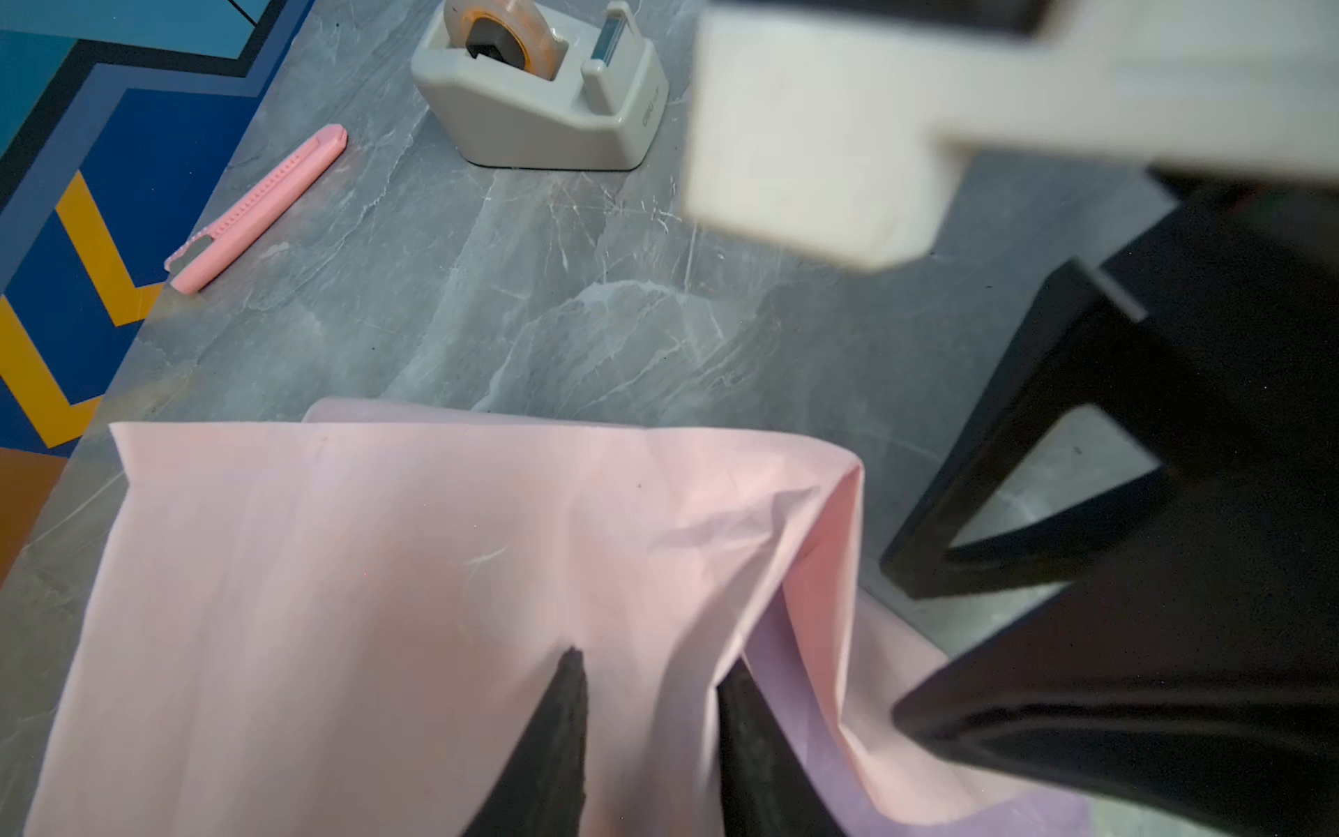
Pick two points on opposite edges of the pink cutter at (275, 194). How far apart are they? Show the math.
Actual size ≈ 14.3 cm
Endpoints: (172, 286), (347, 132)
Size in pixels = √((347 - 172)² + (286 - 132)²) = 233 px
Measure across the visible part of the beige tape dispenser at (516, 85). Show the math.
Actual size ≈ 12.2 cm
Endpoints: (416, 85), (667, 85)
Size in pixels = 667 - 416 = 251 px
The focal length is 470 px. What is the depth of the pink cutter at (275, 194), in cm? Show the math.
Depth = focal length × actual size / size in pixels = 470 × 14.3 / 233 = 28.8 cm
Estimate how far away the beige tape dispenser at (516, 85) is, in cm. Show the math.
Depth = focal length × actual size / size in pixels = 470 × 12.2 / 251 = 22.8 cm
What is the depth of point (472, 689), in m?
0.10
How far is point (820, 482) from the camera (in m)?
0.09
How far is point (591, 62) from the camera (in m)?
0.20
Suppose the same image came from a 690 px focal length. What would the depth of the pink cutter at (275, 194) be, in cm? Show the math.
Depth = focal length × actual size / size in pixels = 690 × 14.3 / 233 = 42.3 cm
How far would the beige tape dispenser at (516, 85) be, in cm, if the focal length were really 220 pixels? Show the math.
Depth = focal length × actual size / size in pixels = 220 × 12.2 / 251 = 10.7 cm
